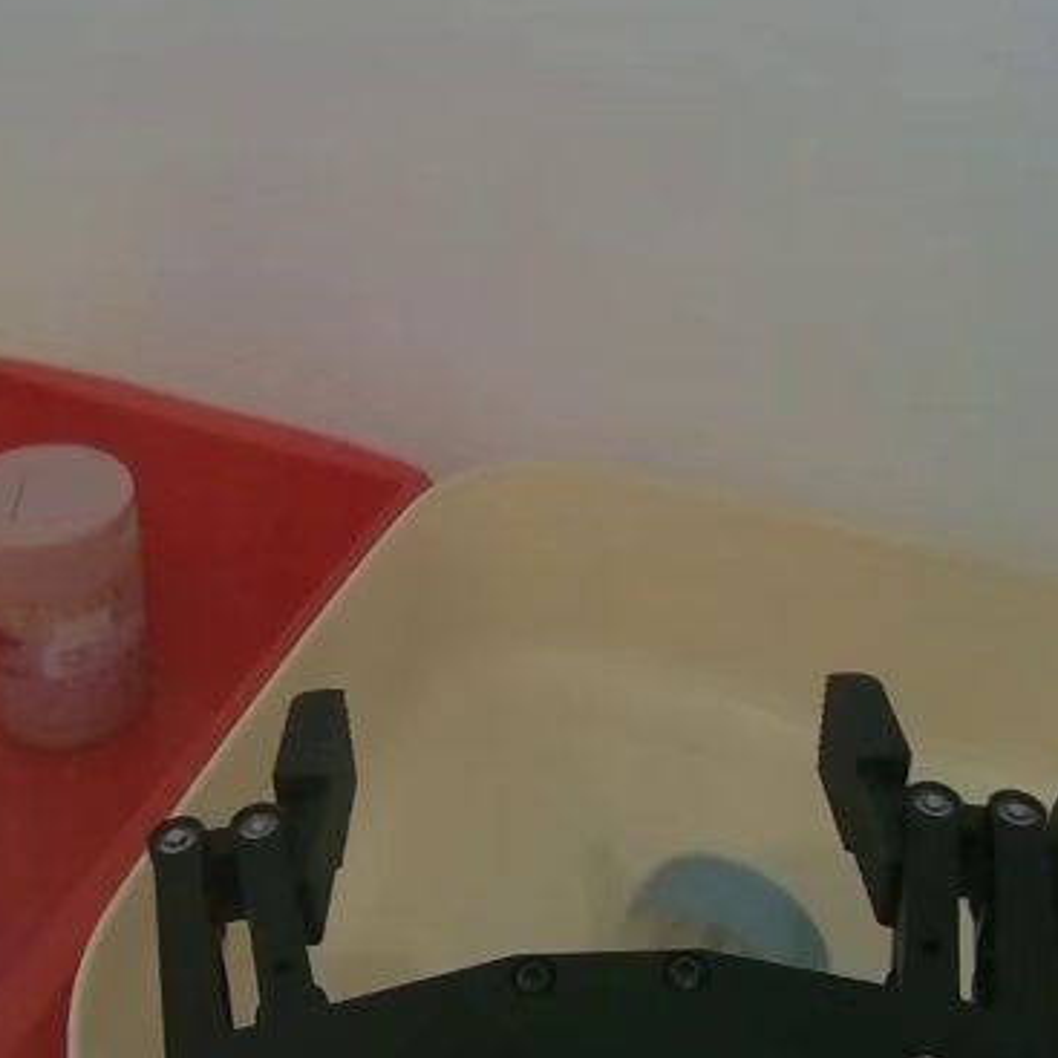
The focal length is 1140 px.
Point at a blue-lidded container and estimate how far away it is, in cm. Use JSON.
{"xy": [722, 903], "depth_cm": 31.8}
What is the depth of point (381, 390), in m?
0.450
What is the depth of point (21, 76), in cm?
42.6
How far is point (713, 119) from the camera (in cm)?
37.0
